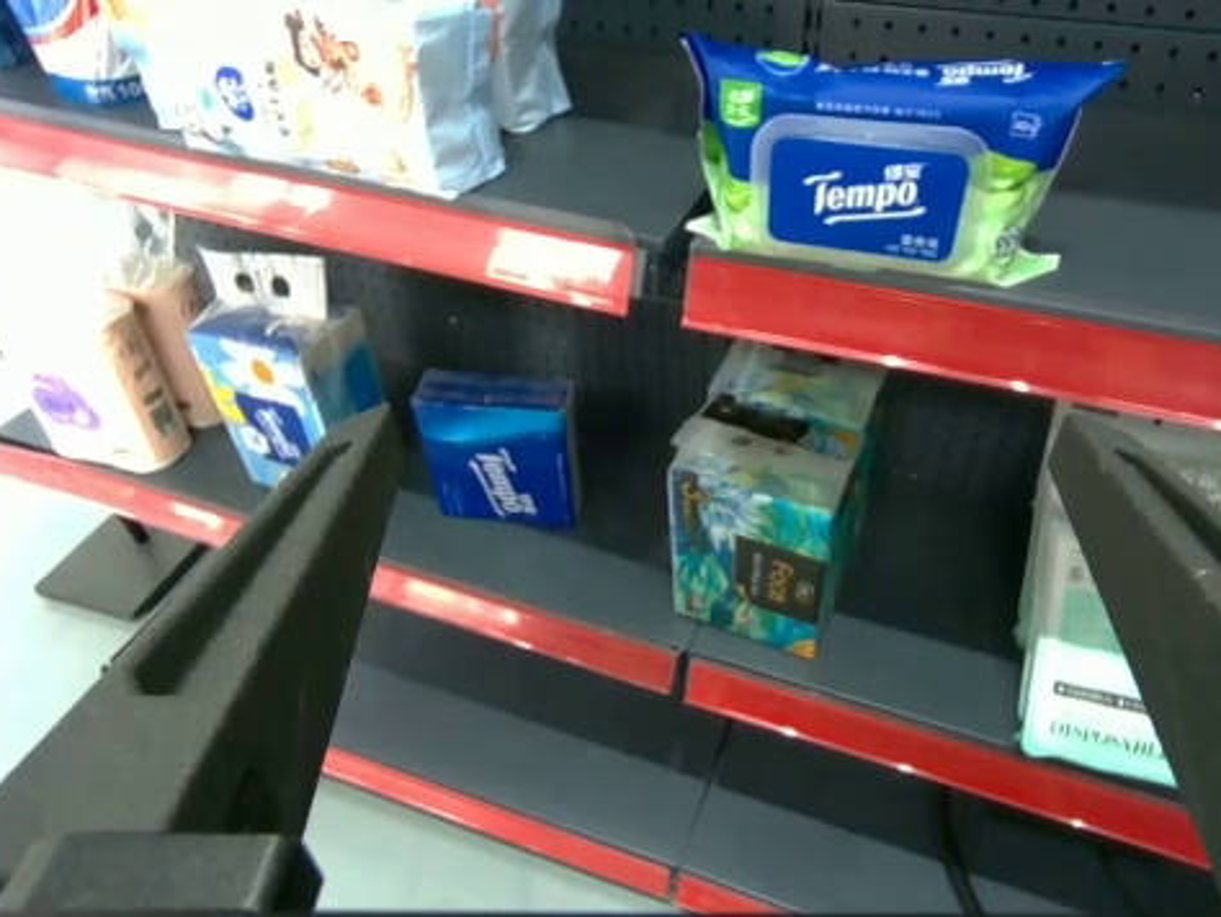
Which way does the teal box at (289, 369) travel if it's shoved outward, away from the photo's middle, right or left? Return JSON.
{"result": "left"}
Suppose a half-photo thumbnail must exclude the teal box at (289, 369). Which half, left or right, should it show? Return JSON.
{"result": "right"}
